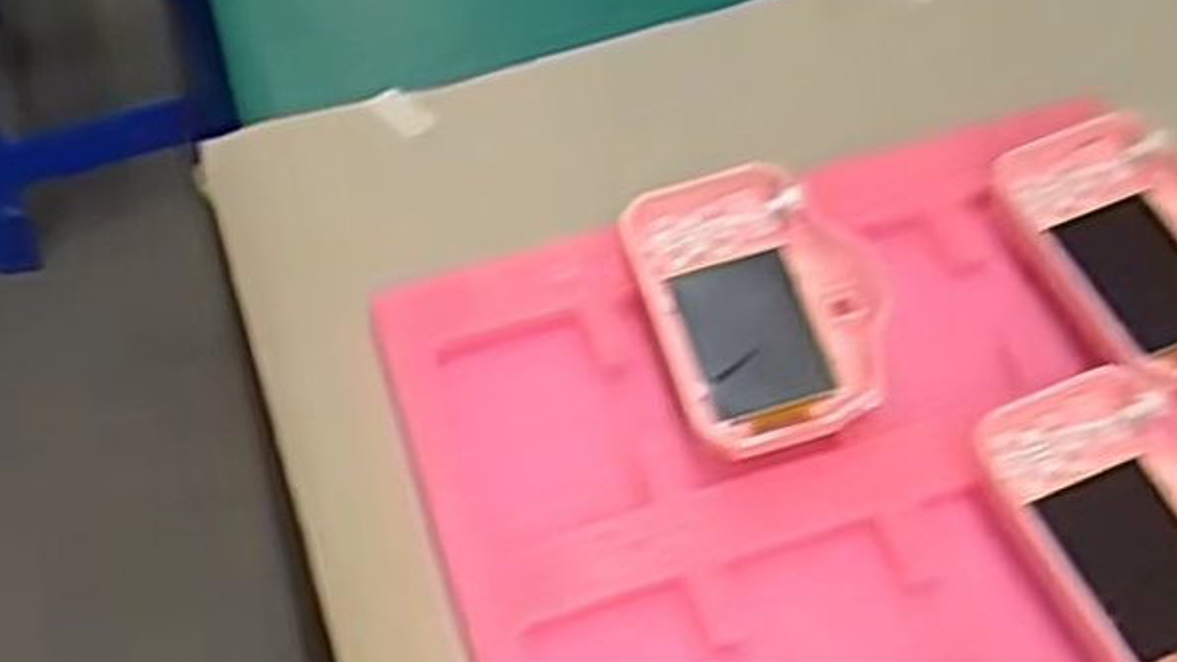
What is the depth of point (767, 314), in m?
0.37
